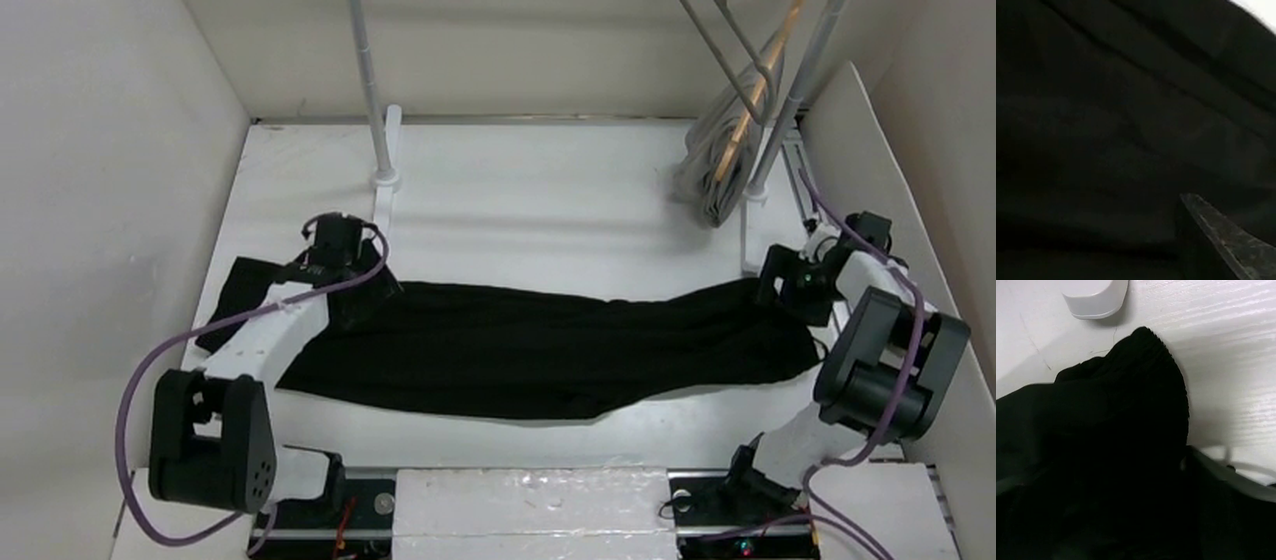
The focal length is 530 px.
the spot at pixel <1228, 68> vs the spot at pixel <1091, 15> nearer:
the spot at pixel <1091, 15>
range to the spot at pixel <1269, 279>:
8.5 centimeters
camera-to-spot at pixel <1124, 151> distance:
19.3 centimeters
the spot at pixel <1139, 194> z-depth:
20.2 centimeters
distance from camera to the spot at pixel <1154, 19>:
18.1 centimeters
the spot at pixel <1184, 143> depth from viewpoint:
20.2 centimeters
